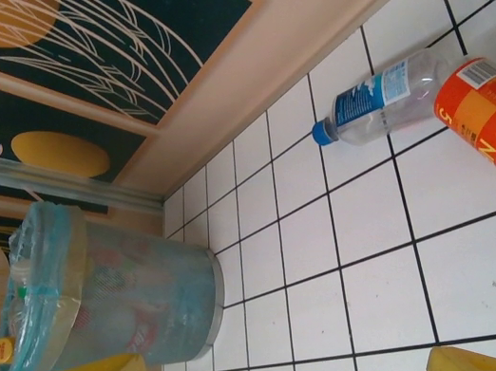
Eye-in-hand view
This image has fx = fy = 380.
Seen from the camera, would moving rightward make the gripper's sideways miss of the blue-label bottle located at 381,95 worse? no
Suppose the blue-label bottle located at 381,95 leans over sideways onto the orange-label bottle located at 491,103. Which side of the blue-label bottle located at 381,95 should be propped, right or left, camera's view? right
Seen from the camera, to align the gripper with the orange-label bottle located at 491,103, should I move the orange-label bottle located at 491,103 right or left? left
